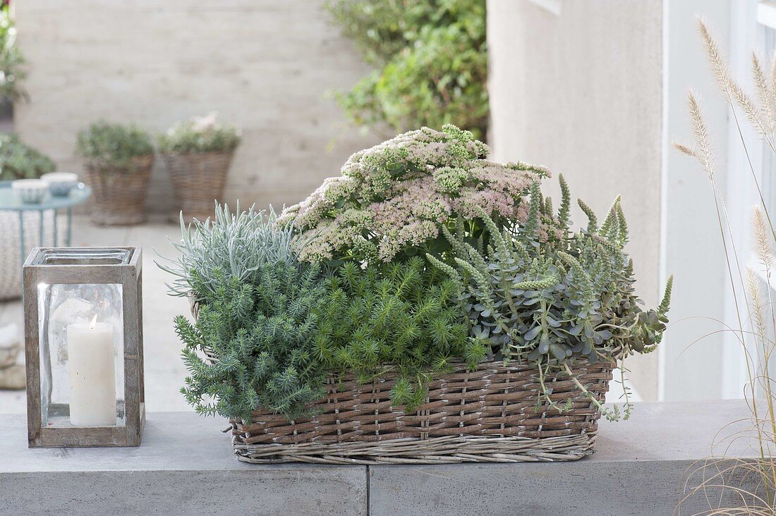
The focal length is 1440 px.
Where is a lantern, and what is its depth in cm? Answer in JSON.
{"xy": [85, 347], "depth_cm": 183.8}
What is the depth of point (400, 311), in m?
1.744
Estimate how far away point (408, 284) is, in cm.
178.8
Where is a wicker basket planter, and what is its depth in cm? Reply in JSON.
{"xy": [439, 424], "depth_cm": 180.0}
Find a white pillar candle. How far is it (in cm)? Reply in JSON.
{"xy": [92, 373], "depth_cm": 184.3}
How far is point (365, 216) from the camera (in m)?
1.803
